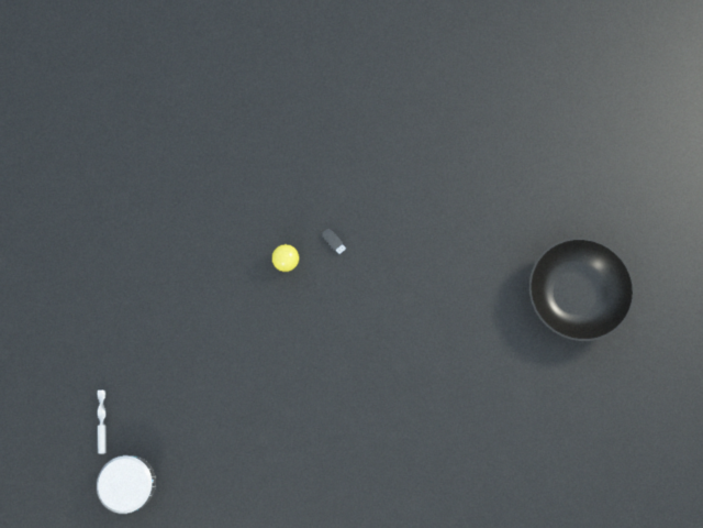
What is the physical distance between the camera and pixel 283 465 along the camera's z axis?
4.259ft

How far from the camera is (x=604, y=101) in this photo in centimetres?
140.3

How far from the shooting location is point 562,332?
4.237ft

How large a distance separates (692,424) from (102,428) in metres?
0.927

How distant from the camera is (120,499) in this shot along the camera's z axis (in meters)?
1.260

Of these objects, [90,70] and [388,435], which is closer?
[388,435]

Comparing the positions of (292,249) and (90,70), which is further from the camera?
(90,70)

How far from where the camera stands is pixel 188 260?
1.366 meters

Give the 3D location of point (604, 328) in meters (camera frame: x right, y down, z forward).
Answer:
(0.397, 0.101, 1.297)

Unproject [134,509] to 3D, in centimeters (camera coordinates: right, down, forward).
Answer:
(-33.0, 37.4, 125.9)

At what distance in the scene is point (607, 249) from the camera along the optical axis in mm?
1307

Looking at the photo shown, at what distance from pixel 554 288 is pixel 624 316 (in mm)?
117

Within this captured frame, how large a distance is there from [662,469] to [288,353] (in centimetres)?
61.2

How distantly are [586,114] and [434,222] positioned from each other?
319mm

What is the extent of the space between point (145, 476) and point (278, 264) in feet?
1.262

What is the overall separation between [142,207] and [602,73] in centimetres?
81.3

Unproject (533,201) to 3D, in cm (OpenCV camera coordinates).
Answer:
(30.2, -10.3, 137.2)

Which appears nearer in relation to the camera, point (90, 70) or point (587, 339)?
point (587, 339)

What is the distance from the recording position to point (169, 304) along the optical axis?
53.25 inches

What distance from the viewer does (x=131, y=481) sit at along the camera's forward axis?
1265mm

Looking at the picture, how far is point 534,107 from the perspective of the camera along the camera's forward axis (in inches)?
55.27
